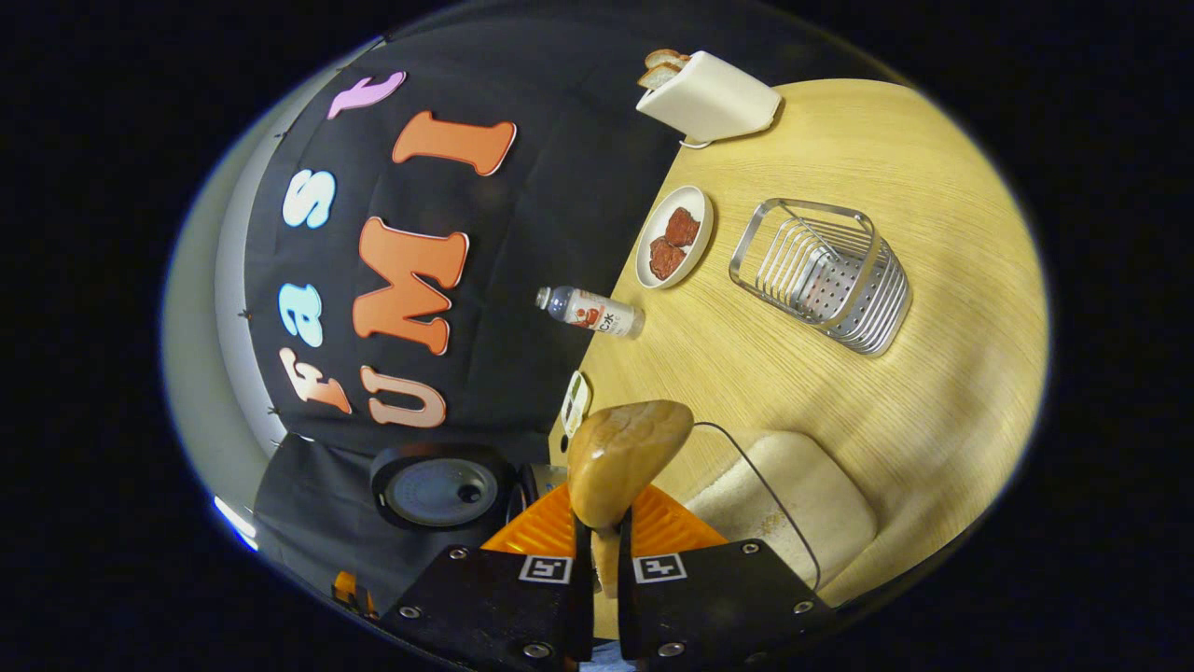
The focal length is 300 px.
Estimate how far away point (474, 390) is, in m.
0.846
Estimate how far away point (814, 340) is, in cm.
19.9
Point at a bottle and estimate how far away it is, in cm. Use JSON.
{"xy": [590, 312], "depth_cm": 46.8}
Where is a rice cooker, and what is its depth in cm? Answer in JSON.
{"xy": [449, 490], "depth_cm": 37.9}
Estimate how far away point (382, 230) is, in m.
0.536
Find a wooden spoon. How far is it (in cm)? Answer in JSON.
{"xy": [619, 458], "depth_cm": 8.3}
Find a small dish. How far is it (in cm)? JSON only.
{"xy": [576, 402], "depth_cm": 72.7}
